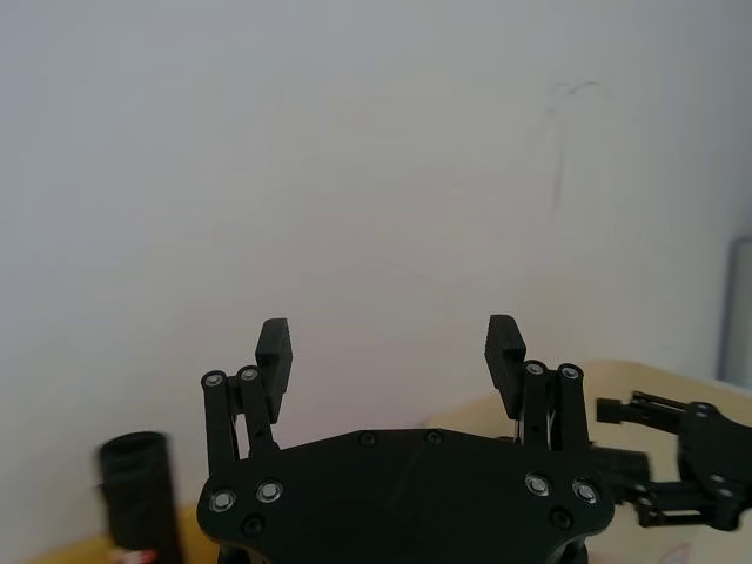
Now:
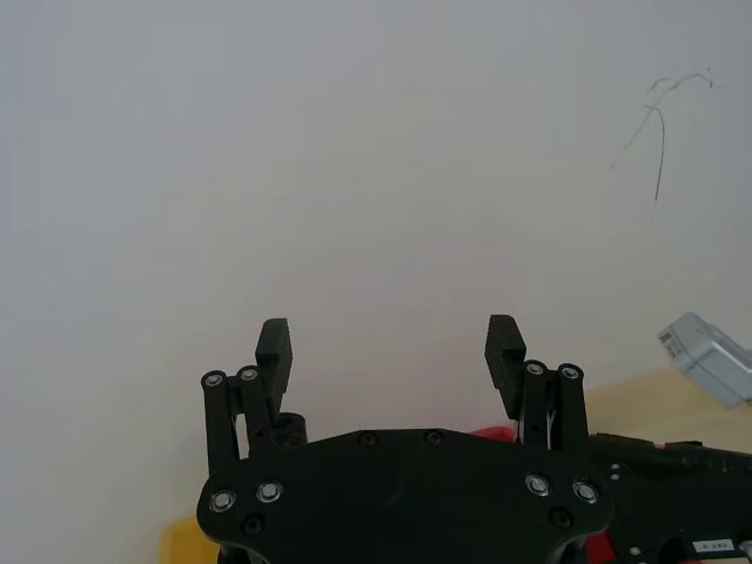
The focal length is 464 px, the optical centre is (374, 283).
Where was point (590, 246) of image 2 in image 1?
[501, 246]
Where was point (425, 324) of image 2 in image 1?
[329, 324]
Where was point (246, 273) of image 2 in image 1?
[115, 262]
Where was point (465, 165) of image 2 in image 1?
[375, 154]
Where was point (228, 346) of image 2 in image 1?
[91, 347]
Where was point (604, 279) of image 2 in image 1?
[514, 280]
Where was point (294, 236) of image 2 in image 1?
[176, 222]
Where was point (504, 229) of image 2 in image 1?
[415, 225]
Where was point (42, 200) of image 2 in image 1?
out of view
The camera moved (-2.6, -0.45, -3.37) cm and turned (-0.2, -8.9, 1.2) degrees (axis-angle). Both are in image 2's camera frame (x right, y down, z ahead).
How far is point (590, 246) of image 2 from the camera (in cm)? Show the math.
Match in image 1: (501, 246)
Lens distortion: small
Corrected for the turn = (501, 246) rotated by (0.2, 8.9, -1.2) degrees = (582, 239)
Parallax in x = 582 - 590 = -8 px, too small to triangulate
Depth by eye ≈ 54.6 cm
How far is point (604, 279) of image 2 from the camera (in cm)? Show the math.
Match in image 1: (514, 280)
Lens distortion: small
Corrected for the turn = (514, 280) rotated by (0.2, 8.9, -1.2) degrees = (597, 274)
Parallax in x = 597 - 604 = -7 px, too small to triangulate
Depth by eye ≈ 56.8 cm
